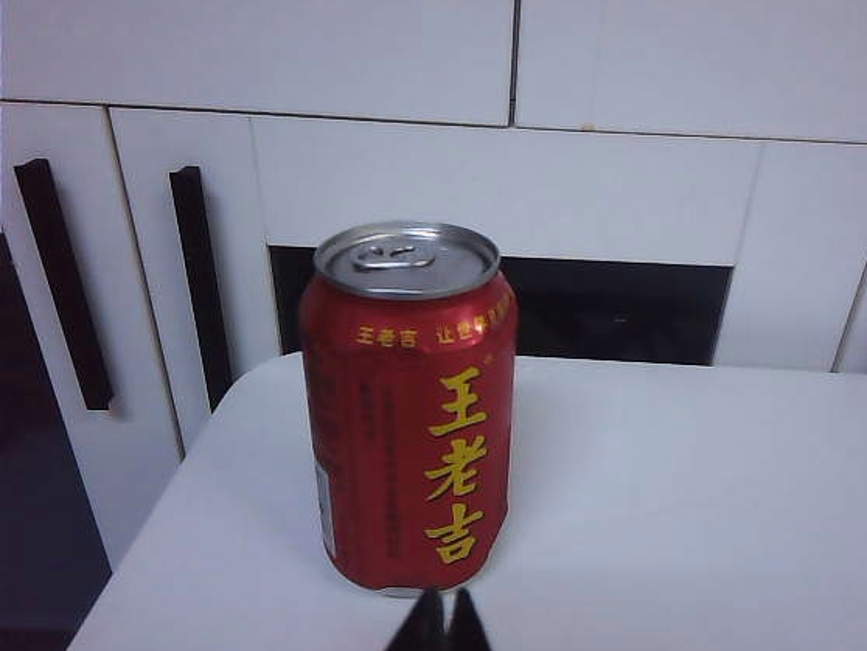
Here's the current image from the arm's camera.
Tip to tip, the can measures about 11.8 centimeters.
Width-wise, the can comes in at 6.0 centimeters.
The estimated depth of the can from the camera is 19.4 centimeters.
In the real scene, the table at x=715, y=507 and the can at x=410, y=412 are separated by 14.8 centimeters, point to point.
